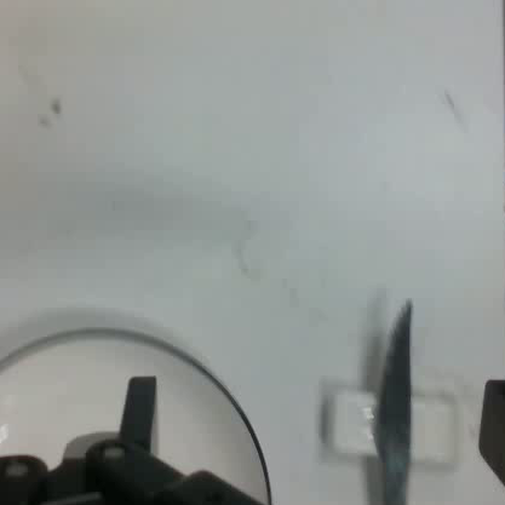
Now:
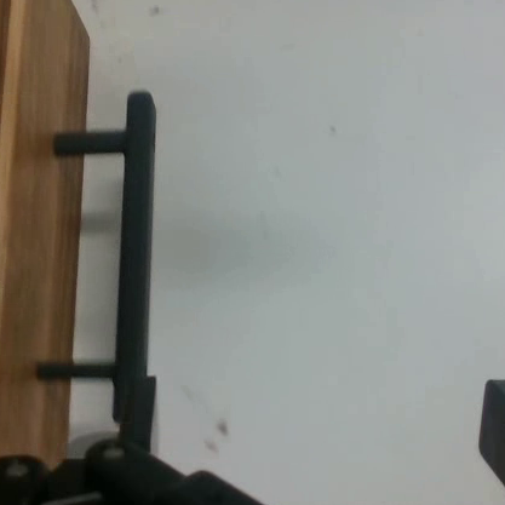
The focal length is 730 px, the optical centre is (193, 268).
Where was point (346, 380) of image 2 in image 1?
[168, 76]
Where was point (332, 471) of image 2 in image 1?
[147, 149]
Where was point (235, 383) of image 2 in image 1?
[69, 72]
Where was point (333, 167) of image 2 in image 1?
out of view
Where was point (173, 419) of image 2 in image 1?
[10, 99]
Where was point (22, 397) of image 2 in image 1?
out of view
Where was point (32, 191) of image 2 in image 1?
out of view
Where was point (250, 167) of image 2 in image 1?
out of view
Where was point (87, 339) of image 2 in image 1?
out of view
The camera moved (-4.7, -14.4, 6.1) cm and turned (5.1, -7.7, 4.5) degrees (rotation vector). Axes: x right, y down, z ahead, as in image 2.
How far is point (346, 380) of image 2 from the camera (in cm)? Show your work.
In image 1: (168, 76)
Lens distortion: small
With the camera's turn undone = (168, 76) rotated by (-5.1, 7.7, -4.5) degrees = (254, 142)
Disparity in y = 142 - 380 = -238 px
Pixels from centre = 142 - 268 = -126 px
Depth = (focal length × move down - pixels from centre × move ahead) / disparity = (730 × (-14.4) - (-126) × 6.1) / (-238) = (-10512 - (-768.6)) / (-238) = -9743.4 / (-238) = 40.9 cm
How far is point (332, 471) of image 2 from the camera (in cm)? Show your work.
In image 1: (147, 149)
Lens distortion: small
With the camera's turn undone = (147, 149) rotated by (-5.1, 7.7, -4.5) degrees = (239, 215)
Disparity in y = 215 - 471 = -256 px
Pixels from centre = 215 - 268 = -53 px
Depth = (focal length × move down - pixels from centre × move ahead) / disparity = (730 × (-14.4) - (-53) × 6.1) / (-256) = (-10512 - (-323.3)) / (-256) = -10188.7 / (-256) = 39.8 cm
